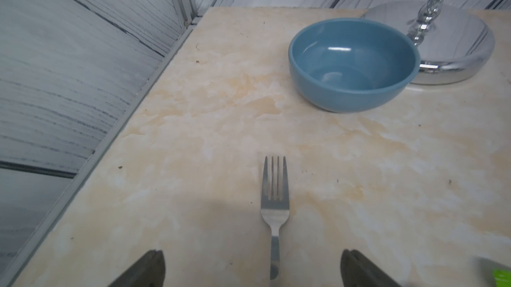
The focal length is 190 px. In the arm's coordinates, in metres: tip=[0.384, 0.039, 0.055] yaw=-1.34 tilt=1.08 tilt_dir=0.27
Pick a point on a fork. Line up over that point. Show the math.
Fork: pixel (275, 195)
Going straight down, the gripper lands at: (248, 260)
Offset right in the picture ≈ 0.022 m
Offset up in the picture ≈ 0.042 m
Picture right, in the arm's axes = (cos(yaw), sin(yaw)) = (cos(-1.34), sin(-1.34)) = (0.229, -0.973)
Picture up, in the arm's axes = (-sin(yaw), cos(yaw)) = (0.973, 0.229)
Move = offset right * picture right + offset up * picture up = 0.022 * (0.229, -0.973) + 0.042 * (0.973, 0.229) = (0.046, -0.012) m
New position = tip + move = (0.384, 0.039) + (0.046, -0.012) = (0.430, 0.027) m
Distance to move = sqrt(0.046^2 + (-0.012)^2) = 0.048 m
Lined up already (within 0.02 m)? 0.048 >= 0.02, so no
